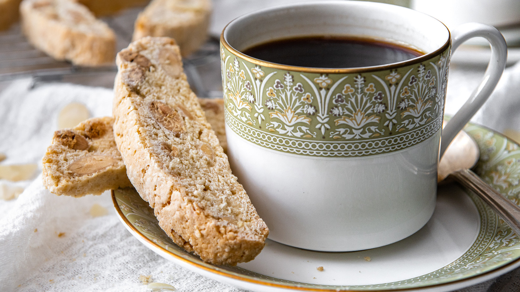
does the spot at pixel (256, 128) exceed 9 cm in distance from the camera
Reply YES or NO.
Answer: YES
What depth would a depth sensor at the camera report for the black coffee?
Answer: Roughly 25.6 cm
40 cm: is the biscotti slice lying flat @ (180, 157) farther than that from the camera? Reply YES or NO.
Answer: NO
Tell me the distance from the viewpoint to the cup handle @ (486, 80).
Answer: Roughly 23.7 cm
